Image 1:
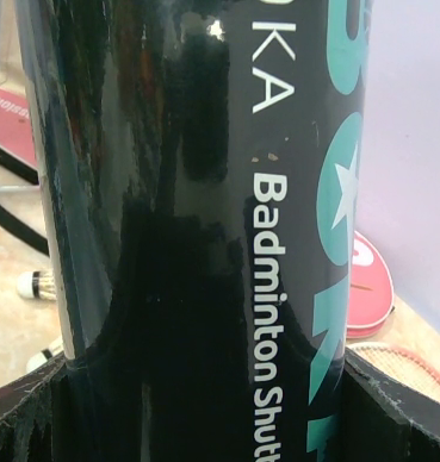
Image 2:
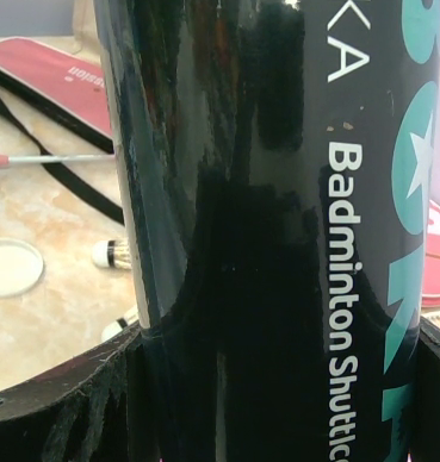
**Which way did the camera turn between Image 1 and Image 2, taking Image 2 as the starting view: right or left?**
right

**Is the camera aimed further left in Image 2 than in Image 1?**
yes

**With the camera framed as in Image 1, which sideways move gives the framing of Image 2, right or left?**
left

